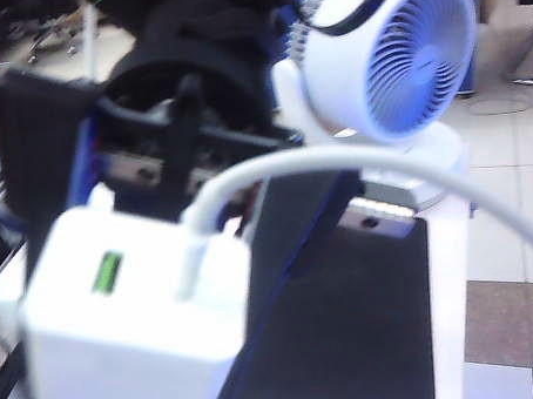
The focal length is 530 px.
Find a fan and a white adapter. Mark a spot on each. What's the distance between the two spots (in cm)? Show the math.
Fan: pixel (376, 83), depth ≈ 62.0 cm
White adapter: pixel (130, 357), depth ≈ 10.9 cm
Difference across the image ≈ 29.0 cm
Depth difference = 62.0 − 10.9 = 51.1 cm
Total distance = √(difference across the image² + depth difference²) = √(29.0² + 51.1²) = 58.8 cm
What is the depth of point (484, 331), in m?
1.439
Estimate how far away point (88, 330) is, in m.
0.105
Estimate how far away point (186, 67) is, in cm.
17.0
